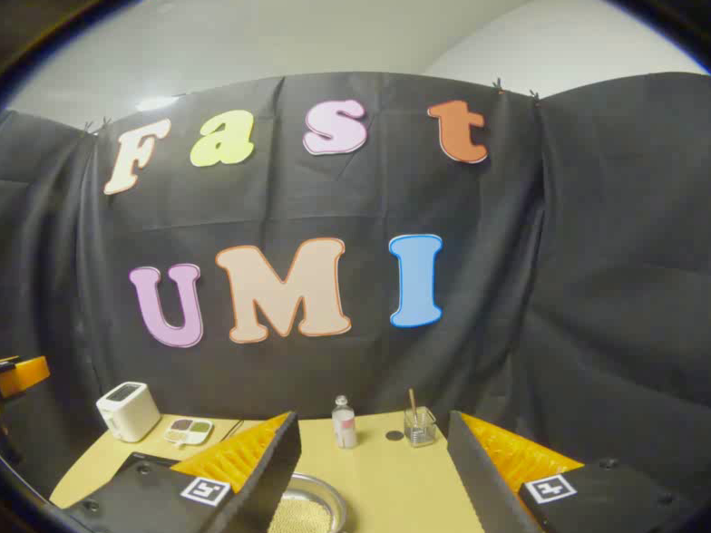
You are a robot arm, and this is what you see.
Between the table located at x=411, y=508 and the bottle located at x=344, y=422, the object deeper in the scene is the bottle.
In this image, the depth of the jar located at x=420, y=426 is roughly 67 centimetres.
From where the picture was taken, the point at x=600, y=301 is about 55 centimetres away.
